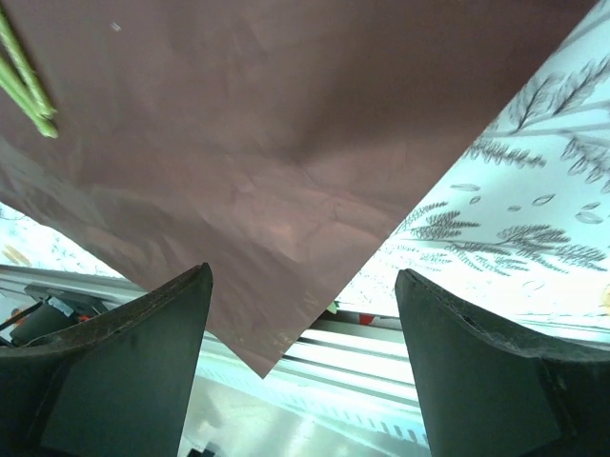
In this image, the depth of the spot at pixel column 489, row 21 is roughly 95 millimeters.
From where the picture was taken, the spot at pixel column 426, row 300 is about 111 millimeters away.
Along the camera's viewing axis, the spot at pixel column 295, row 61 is 126 millimeters out.
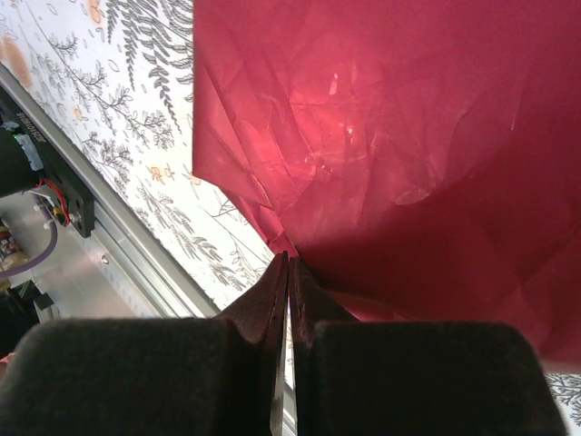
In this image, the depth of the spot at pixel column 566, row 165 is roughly 89 millimeters.
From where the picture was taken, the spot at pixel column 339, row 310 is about 88 millimeters away.
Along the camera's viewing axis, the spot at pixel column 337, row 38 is 112 millimeters out.
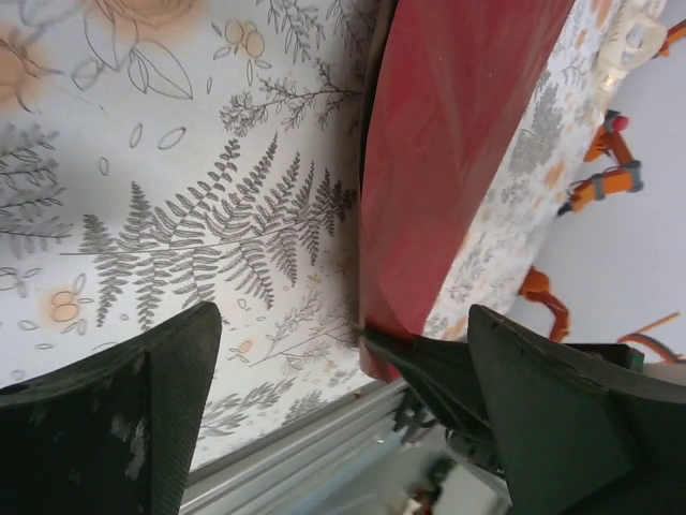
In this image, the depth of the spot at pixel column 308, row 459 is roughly 392 millimeters.
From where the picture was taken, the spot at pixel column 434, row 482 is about 862 millimeters away.
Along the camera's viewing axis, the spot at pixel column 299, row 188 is 221 millimeters out.
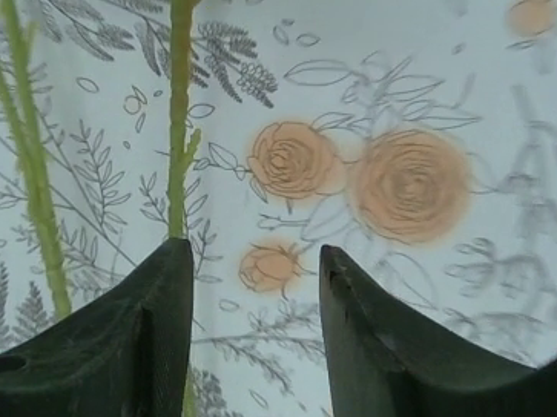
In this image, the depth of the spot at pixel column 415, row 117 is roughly 200 millimeters.
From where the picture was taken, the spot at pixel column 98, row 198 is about 212 millimeters away.
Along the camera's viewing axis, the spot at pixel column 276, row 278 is 216 millimeters out.
